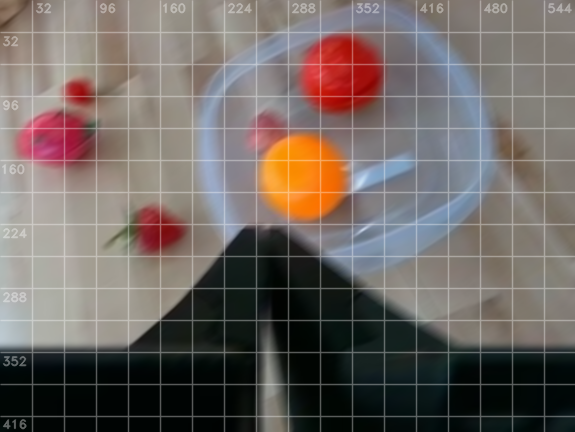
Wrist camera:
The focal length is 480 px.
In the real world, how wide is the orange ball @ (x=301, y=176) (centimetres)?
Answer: The estimated width of the orange ball @ (x=301, y=176) is 5.6 cm.
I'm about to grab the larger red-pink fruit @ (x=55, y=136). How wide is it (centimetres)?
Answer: To fit around the larger red-pink fruit @ (x=55, y=136), the fingers should spread 5.8 cm.
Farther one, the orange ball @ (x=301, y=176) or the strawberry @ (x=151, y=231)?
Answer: In this photo, of the orange ball @ (x=301, y=176) and the strawberry @ (x=151, y=231), the more distant one is the strawberry.
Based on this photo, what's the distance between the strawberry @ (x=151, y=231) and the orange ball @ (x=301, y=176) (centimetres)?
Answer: The direct distance between the strawberry @ (x=151, y=231) and the orange ball @ (x=301, y=176) works out to 11.9 cm.
